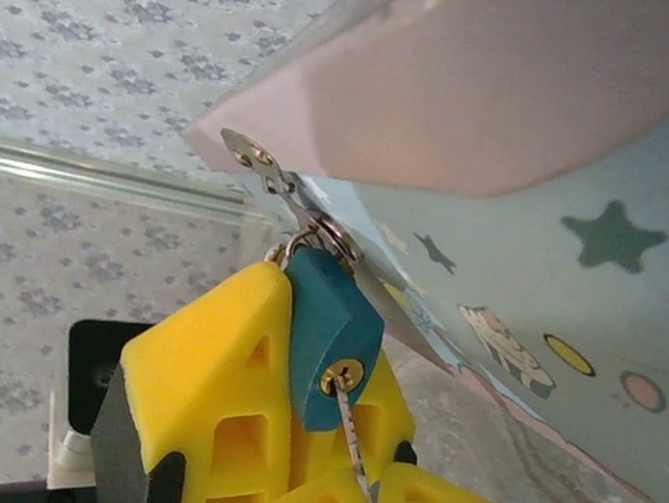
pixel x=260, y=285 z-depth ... 4.3 inches.
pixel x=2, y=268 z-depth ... 29.4 inches.
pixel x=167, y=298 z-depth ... 31.9 inches.
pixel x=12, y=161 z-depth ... 30.8 inches.
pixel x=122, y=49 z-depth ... 24.5 inches.
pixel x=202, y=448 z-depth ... 3.8 inches.
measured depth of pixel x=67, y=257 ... 30.8 inches.
